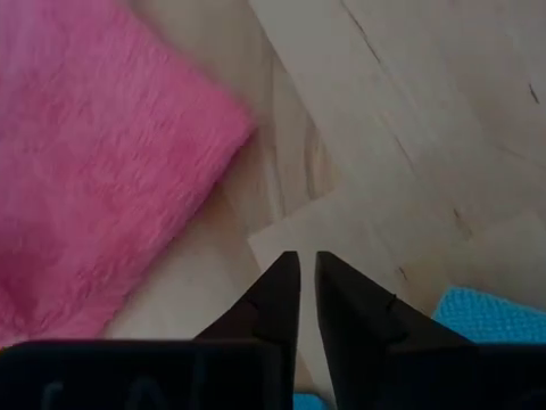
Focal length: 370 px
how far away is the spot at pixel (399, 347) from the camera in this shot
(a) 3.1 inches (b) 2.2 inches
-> (b)
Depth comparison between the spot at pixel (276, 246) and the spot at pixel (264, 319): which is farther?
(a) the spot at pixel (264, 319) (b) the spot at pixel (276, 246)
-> (b)
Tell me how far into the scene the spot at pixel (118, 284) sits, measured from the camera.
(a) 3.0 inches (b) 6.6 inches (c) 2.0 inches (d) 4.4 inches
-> (b)
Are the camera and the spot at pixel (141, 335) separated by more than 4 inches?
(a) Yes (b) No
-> (a)
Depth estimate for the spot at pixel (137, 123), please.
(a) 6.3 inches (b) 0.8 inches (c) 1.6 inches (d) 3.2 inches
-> (a)
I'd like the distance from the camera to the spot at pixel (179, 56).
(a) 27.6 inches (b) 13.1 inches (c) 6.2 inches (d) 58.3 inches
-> (c)
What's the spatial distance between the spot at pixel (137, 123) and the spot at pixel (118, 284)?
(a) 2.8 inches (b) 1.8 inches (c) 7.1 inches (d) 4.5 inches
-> (a)
